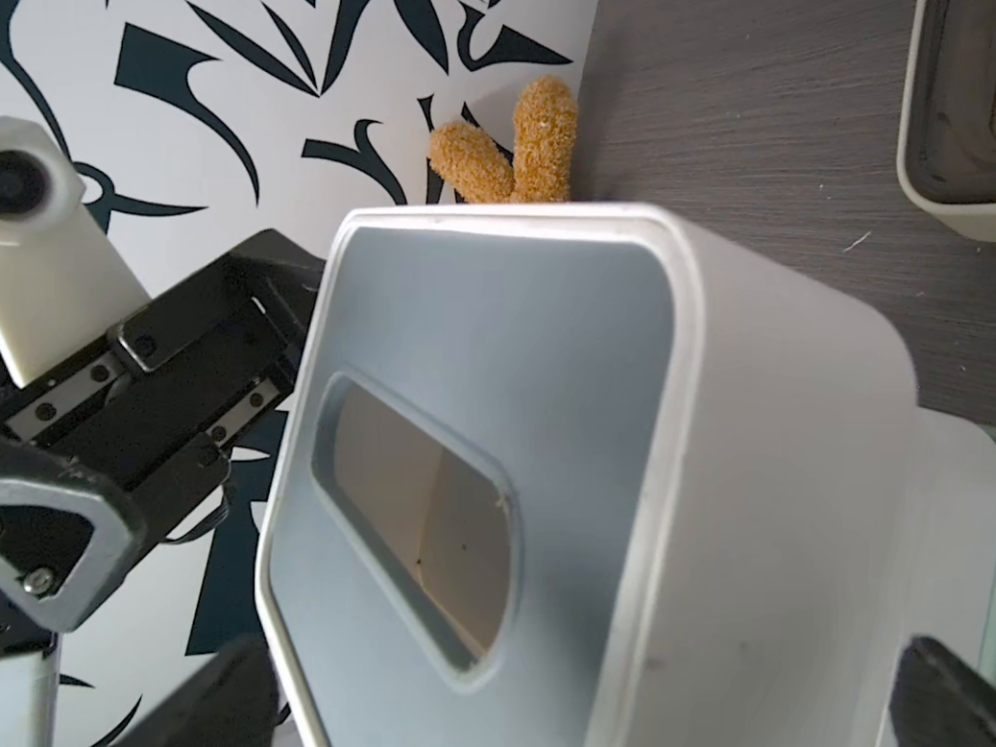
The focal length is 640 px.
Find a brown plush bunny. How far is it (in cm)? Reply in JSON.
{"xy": [470, 163], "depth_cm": 74.9}
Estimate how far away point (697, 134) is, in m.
0.64
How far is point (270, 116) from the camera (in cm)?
68.1
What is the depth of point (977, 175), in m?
0.35
